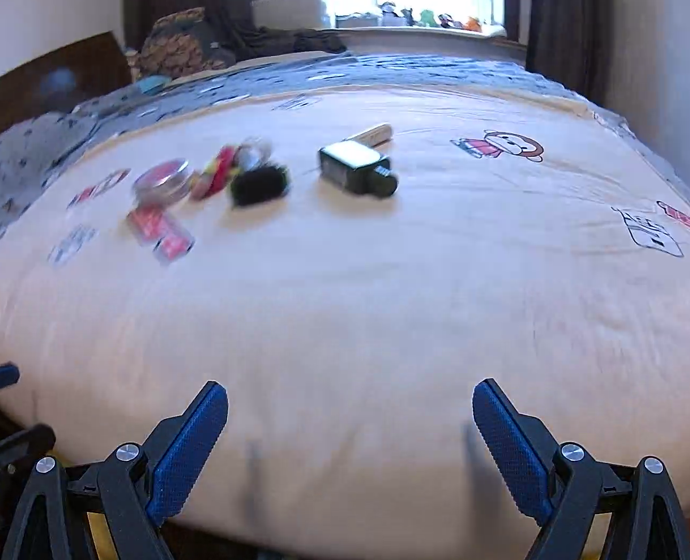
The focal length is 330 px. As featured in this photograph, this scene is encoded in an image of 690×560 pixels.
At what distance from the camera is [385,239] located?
21.8cm

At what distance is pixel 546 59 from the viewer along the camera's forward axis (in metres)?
1.086

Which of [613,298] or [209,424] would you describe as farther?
[613,298]

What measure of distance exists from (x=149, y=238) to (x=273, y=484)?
23.3cm

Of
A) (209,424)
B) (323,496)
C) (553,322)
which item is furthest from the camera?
(553,322)

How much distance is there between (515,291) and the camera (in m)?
0.174

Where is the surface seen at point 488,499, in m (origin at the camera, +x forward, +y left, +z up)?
(0.107, -0.061, -0.092)

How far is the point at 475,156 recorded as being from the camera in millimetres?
311

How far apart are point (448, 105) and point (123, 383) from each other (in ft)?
1.783

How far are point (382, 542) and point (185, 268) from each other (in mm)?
210

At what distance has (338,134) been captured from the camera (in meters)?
0.379

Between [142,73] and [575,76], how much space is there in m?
2.215

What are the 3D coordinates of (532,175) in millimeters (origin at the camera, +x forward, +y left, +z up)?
(277, -184, 105)

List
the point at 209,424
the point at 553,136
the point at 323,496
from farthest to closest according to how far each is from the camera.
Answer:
the point at 553,136 > the point at 323,496 > the point at 209,424

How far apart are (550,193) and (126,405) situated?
0.362 metres

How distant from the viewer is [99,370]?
163 millimetres

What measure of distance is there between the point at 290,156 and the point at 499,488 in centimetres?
34.9

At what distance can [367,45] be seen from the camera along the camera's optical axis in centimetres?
136.9

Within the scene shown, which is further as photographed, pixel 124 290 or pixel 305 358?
pixel 124 290

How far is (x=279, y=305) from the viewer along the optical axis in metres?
0.184

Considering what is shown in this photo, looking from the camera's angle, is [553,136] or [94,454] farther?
[553,136]

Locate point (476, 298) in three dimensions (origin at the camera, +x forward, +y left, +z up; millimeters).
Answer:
(173, -73, -10)

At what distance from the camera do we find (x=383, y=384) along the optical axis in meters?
0.145
